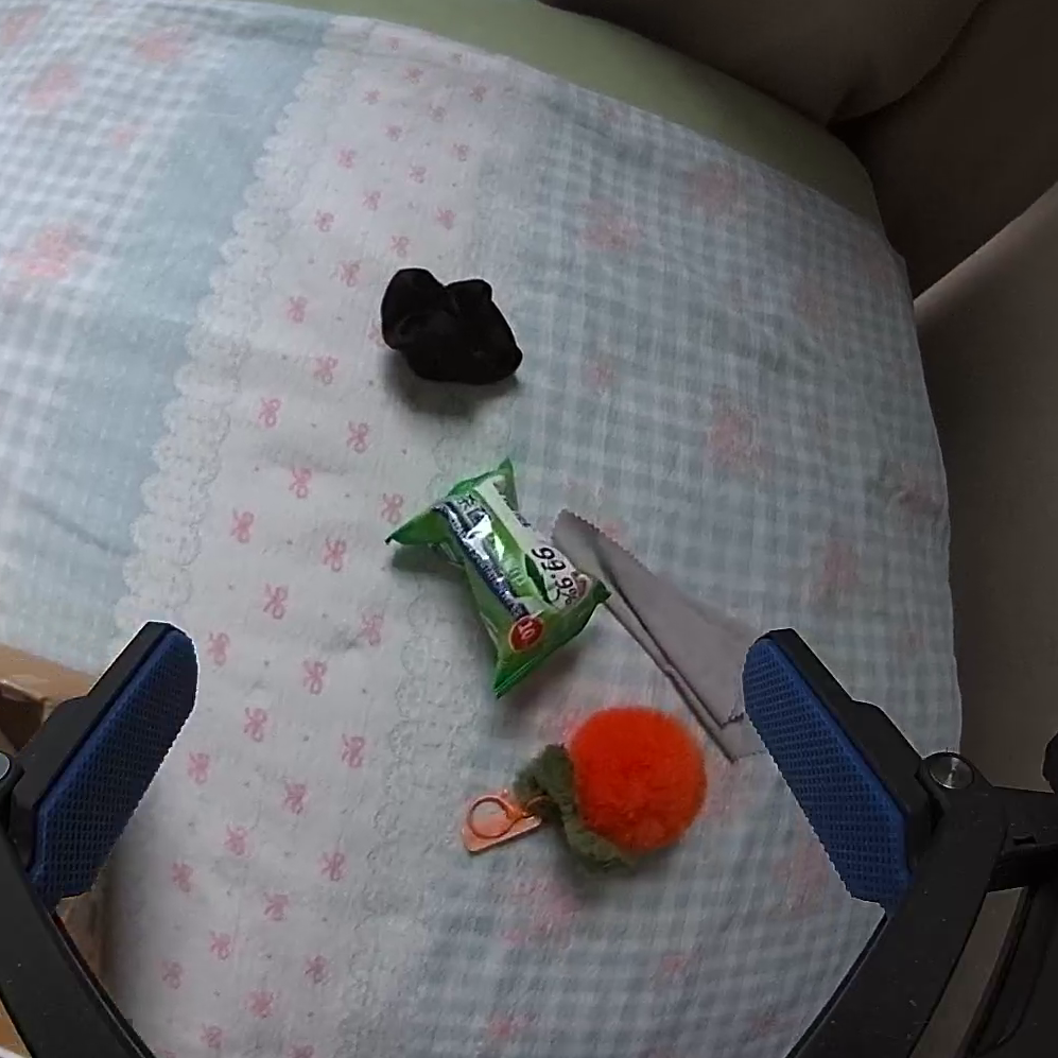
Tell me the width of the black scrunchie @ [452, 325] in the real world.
7.2 cm.
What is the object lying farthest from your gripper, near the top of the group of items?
It is a crumpled black item that looks like soft fabric.
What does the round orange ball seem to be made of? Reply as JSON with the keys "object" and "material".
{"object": "round orange ball", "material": "fluffy fur or yarn-like fibre"}
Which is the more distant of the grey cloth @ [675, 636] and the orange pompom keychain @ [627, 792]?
The grey cloth.
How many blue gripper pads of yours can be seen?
Two blue pads.
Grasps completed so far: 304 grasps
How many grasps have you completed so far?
I have completed 304 grasps so far.
